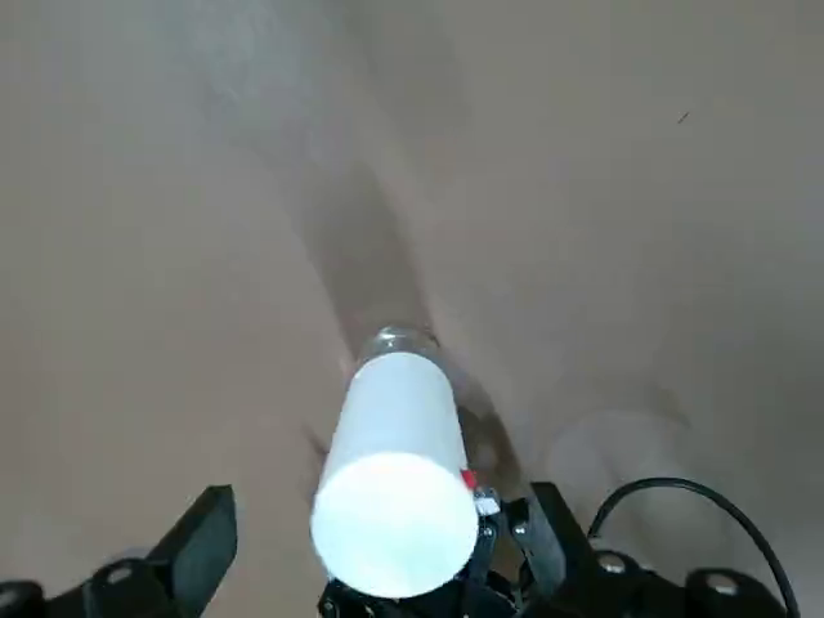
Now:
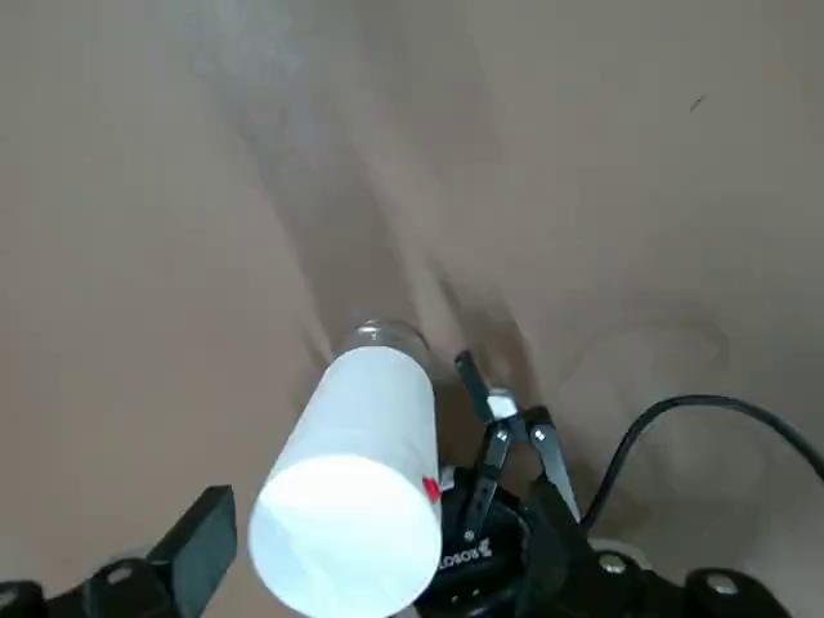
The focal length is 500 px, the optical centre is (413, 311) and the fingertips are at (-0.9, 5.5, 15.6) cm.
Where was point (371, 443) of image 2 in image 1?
[415, 441]
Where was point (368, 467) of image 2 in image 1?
[416, 463]
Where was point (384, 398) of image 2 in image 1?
[415, 399]
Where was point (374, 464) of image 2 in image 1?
[420, 459]
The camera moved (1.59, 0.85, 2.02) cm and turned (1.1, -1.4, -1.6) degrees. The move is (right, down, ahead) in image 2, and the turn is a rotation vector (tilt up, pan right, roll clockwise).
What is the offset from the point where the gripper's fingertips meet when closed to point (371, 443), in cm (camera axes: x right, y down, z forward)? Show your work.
In image 1: (415, 441)
Lens distortion: small
With the camera's turn undone = (415, 441) rotated by (-1.1, 1.4, 1.6) degrees = (423, 452)
Shift in x = 423 - 371 = 52 px
Pixels from centre = 423 - 413 = 10 px
Depth = (focal length * move right - pixels from centre * move ahead) / shift = (500 * 1.59 - 10 * 2.02) / 52 = (795 - 20.2) / 52 = 774.8 / 52 = 14.9 cm
Right of the camera = (x - centre x) * depth / focal length = (371 - 413) * 14.9 / 500 = -1.3 cm
Down from the camera = (y - centre y) * depth / focal length = (443 - 311) * 14.9 / 500 = 3.9 cm
Offset = (right, down, depth) - fingertips = (-1.3, 3.9, 14.9) - (-0.9, 5.5, 15.6) = (-0.4, -1.6, -0.7) cm
Is that point where the fingertips would close? maybe
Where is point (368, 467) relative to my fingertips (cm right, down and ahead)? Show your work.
In image 1: (416, 463)
Lens distortion: small
With the camera's turn undone = (416, 463) rotated by (-1.1, 1.4, 1.6) degrees = (424, 474)
Shift in x = 424 - 368 = 56 px
Pixels from centre = 424 - 413 = 11 px
Depth = (focal length * move right - pixels from centre * move ahead) / shift = (500 * 1.59 - 11 * 2.02) / 56 = (795 - 22.22) / 56 = 772.78 / 56 = 13.8 cm
Right of the camera = (x - centre x) * depth / focal length = (368 - 413) * 13.8 / 500 = -1.2 cm
Down from the camera = (y - centre y) * depth / focal length = (467 - 311) * 13.8 / 500 = 4.3 cm
Offset = (right, down, depth) - fingertips = (-1.2, 4.3, 13.8) - (-0.9, 5.5, 15.6) = (-0.3, -1.2, -1.8) cm
Is that point where the fingertips would close? maybe
